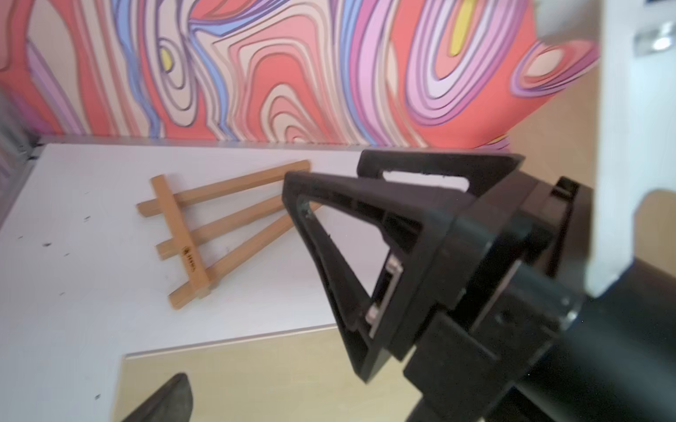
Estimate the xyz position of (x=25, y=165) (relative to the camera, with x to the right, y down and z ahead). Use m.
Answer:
(-0.527, -0.072, 0.495)

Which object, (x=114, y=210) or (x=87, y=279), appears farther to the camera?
(x=114, y=210)

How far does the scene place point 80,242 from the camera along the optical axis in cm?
41.4

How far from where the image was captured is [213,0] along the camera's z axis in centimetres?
42.7

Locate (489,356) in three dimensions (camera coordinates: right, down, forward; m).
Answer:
(0.035, 0.032, 0.068)

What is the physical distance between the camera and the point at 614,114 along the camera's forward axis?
0.065 metres

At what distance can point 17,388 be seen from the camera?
31.0 centimetres

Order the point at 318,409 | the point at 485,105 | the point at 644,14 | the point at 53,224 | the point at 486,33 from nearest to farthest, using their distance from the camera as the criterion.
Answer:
1. the point at 644,14
2. the point at 318,409
3. the point at 53,224
4. the point at 486,33
5. the point at 485,105

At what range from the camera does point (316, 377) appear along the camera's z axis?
360 millimetres

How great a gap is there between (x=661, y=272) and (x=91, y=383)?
0.471 meters

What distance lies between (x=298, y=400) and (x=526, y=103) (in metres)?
0.692

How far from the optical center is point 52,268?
1.268 feet

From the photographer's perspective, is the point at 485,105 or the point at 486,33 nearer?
the point at 486,33

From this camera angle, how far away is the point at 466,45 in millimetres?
533

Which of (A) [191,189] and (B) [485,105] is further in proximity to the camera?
(B) [485,105]

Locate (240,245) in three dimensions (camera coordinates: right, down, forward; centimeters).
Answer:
(-14.0, 4.8, 42.3)

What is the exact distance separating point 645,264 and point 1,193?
0.748 m

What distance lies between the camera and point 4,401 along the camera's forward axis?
30.2cm

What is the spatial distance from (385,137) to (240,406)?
0.535m

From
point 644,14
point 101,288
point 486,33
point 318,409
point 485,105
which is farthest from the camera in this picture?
point 485,105

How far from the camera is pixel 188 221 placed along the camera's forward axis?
17.99 inches

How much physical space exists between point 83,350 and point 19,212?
0.784 ft

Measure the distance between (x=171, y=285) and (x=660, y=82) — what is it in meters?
0.463
